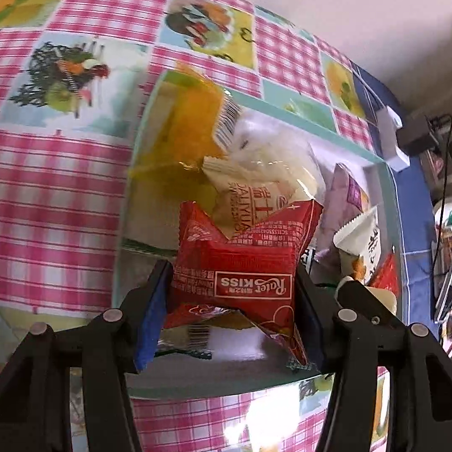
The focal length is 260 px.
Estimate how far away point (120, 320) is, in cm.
7.0
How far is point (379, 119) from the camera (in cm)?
38.5
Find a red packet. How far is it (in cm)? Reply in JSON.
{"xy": [245, 272], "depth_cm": 9.0}
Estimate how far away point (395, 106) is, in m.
0.47
